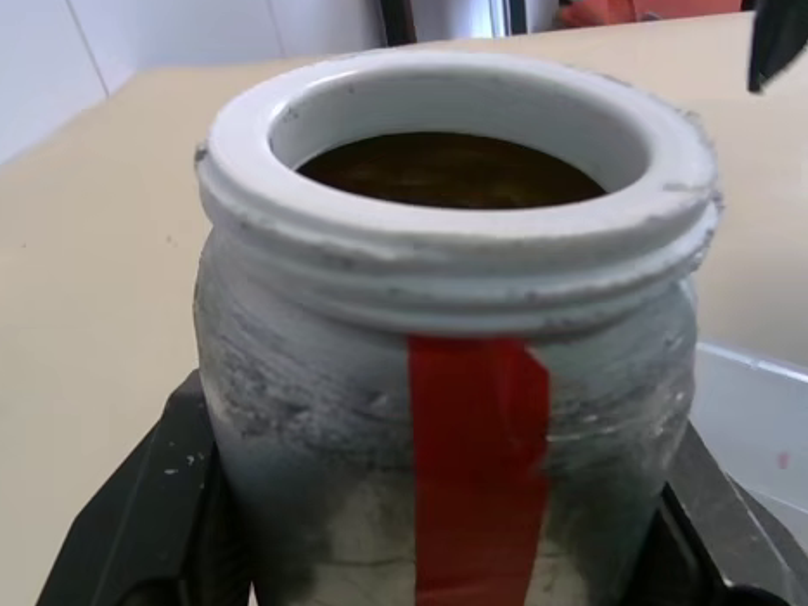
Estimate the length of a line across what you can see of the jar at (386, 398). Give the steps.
True size: about 4.3 cm
Edge pixels: (206, 398), (689, 398)
Size in pixels = 689 - 206 = 483 px
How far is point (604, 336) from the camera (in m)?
0.053
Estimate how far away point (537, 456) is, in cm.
5.4
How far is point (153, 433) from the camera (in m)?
0.071
